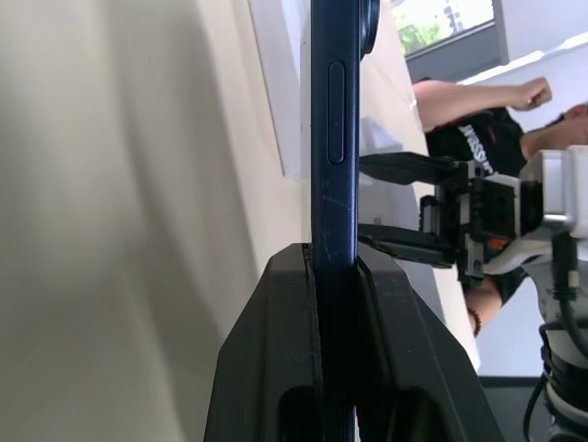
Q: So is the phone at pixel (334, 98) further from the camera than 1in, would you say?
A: yes
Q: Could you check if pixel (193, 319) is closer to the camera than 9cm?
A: no
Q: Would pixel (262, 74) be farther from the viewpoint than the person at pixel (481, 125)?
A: no
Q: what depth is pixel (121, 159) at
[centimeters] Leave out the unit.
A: 14.0
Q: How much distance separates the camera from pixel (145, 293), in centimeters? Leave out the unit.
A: 13.5
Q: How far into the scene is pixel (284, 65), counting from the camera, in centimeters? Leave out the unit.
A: 25.4
